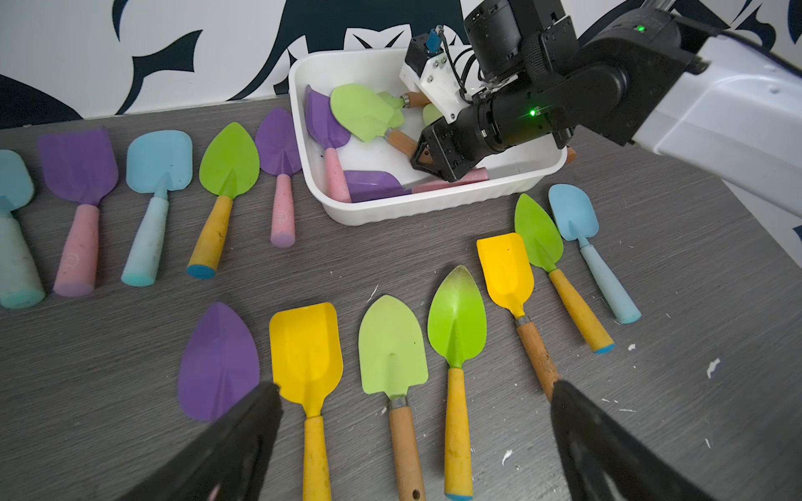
Compute the lateral displacement of the yellow shovel at <506, 269> from the center of the fingertips.
(1) 0.127 meters right
(2) 0.127 meters left
(1) 0.127 meters right

my fingertips and the lime green shovel at <537, 233>, less than 0.2 meters apart?
(1) Yes
(2) No
(2) No

Tell me the sideways distance I'd have to cover to line up with the pale blue shovel at <573, 212>.
(1) 0.251 meters right
(2) 0.251 meters left
(1) 0.251 meters right

Tell me whether the jaws would still fall short of the yellow shovel at <506, 269> once pushed 0.13 meters along their axis.
(1) Yes
(2) No
(1) Yes

